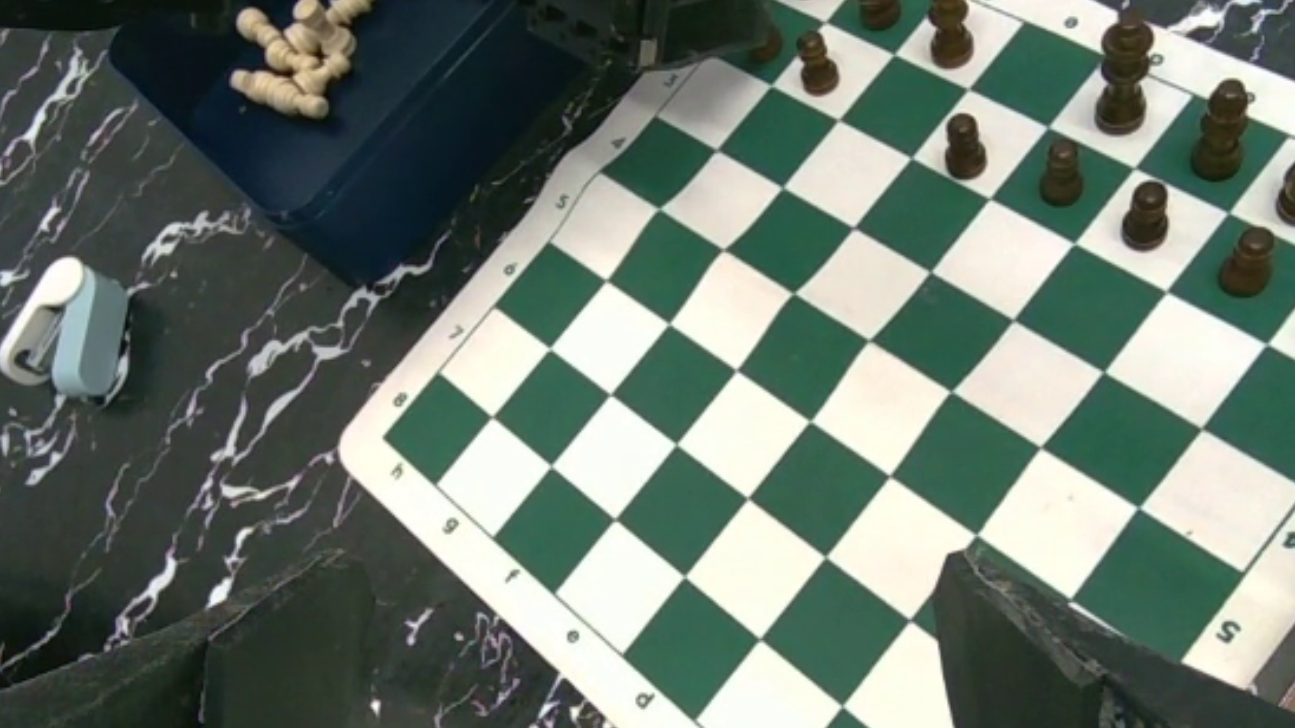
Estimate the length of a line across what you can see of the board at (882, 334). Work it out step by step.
True size ≈ 33.1 cm
Endpoints: (603, 126), (1283, 635)
Size in the image = √((1283 − 603)² + (635 − 126)²) = 849 px
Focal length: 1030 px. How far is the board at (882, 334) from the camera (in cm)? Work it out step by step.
Distance = focal length × true size ÷ size in the image = 1030 × 33.1 ÷ 849 = 40.2 cm
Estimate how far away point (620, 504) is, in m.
0.395
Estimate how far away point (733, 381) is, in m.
0.397
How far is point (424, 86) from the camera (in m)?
0.432
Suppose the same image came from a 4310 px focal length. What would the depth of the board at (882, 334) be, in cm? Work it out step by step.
Distance = focal length × true size ÷ size in the image = 4310 × 33.1 ÷ 849 = 168.0 cm
